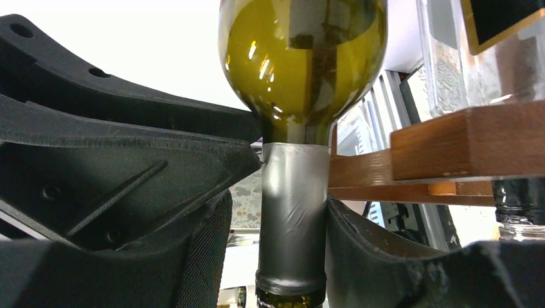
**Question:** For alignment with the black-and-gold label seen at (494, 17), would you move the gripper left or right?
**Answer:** Easy: right.

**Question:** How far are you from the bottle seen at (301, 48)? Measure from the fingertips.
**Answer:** Something like 0.078 m.

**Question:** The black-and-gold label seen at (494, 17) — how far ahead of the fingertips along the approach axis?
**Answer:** Approximately 0.056 m.

